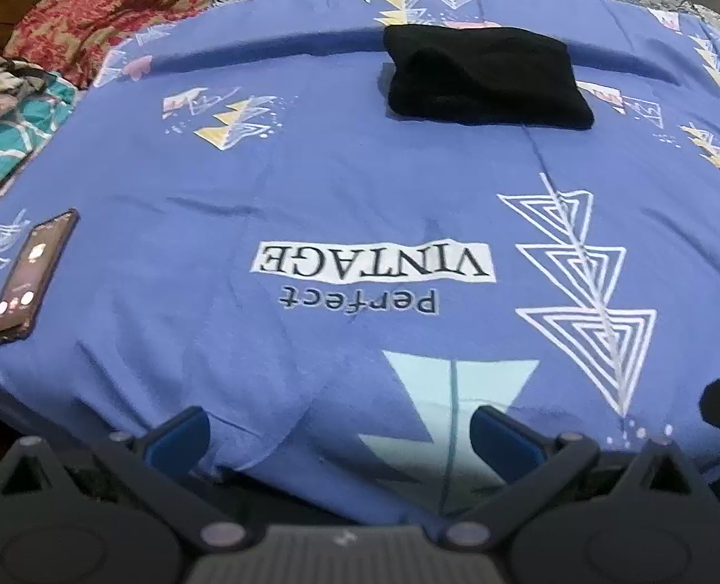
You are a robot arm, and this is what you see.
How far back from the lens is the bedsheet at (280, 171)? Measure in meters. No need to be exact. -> 0.35
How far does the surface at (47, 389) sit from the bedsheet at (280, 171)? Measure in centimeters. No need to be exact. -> 27
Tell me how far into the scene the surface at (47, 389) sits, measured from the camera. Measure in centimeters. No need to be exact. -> 24
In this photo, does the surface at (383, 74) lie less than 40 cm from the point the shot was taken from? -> No.
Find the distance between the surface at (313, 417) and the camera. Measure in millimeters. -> 208
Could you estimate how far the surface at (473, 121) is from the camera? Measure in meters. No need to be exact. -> 0.39
